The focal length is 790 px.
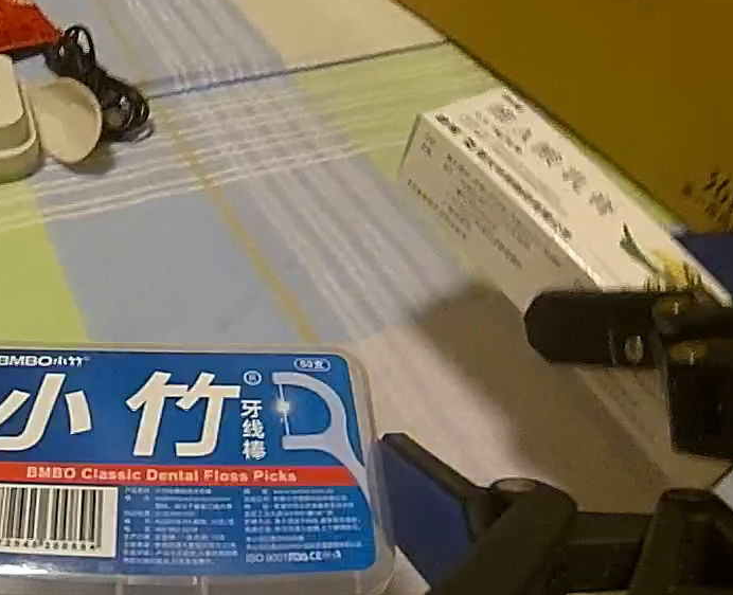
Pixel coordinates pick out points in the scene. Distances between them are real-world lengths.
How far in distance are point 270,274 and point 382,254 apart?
47 mm

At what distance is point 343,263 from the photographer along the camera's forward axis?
0.302m

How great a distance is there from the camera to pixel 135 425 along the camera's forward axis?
137 millimetres

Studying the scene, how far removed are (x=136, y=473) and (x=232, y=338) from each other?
0.137 m

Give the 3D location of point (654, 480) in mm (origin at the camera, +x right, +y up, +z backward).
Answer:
(101, -62, -255)

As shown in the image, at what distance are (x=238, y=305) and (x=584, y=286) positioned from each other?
131 millimetres

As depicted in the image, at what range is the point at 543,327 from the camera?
19.6cm

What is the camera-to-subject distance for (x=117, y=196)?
30.7 centimetres

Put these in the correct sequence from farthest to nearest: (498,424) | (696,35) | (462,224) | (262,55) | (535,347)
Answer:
(262,55) → (696,35) → (498,424) → (462,224) → (535,347)

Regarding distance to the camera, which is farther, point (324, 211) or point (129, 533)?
point (324, 211)

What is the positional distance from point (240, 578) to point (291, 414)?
0.034m

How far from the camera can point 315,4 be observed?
45.0 cm

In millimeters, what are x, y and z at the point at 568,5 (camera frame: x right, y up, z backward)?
(105, 138, -362)

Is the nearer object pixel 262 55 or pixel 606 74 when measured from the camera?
pixel 606 74

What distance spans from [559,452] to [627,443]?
0.028 metres

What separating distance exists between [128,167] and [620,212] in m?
0.205

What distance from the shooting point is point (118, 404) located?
139 millimetres

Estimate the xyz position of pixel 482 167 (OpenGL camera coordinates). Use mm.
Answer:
(32, 34, -207)

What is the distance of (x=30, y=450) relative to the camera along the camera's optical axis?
0.422ft

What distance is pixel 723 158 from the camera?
1.059 ft

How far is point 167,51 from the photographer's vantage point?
1.276ft

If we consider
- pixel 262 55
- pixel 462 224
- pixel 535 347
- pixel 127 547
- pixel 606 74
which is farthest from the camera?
pixel 262 55

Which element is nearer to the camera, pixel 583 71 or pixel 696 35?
pixel 696 35
